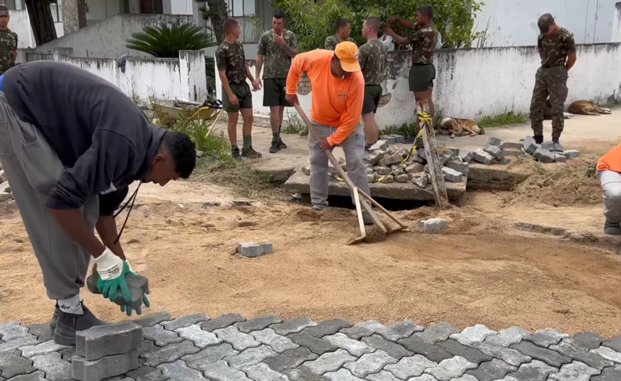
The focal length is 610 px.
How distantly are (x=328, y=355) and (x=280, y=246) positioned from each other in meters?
1.80

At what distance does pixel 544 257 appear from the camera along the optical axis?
4562 millimetres

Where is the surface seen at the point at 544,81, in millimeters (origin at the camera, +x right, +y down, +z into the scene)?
(3059, -1424, 8008)

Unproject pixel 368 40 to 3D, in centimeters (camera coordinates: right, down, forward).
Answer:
(73, -187, 765)

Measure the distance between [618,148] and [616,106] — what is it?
9.04 meters

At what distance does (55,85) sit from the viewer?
2586 millimetres

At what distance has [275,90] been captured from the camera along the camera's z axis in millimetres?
8211

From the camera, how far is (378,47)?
767 centimetres

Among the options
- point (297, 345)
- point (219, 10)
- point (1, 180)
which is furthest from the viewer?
point (219, 10)

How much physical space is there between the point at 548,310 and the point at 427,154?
271cm

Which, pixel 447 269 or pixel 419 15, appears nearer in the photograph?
pixel 447 269

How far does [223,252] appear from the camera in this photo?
179 inches

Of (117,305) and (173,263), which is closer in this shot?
(117,305)

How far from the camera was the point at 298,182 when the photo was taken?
21.0 ft

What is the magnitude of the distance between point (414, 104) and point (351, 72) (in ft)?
15.8

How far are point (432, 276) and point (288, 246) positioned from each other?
47.3 inches

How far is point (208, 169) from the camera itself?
23.6ft

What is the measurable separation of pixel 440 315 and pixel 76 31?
52.7ft

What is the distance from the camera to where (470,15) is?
10469 millimetres

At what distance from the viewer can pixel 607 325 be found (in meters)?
3.44

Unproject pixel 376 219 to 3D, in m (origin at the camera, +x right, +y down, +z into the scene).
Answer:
(0.56, 0.24, 5.16)

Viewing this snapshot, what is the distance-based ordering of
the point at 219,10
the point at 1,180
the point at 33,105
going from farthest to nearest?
the point at 219,10 > the point at 1,180 > the point at 33,105

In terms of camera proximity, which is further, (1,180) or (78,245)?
(1,180)
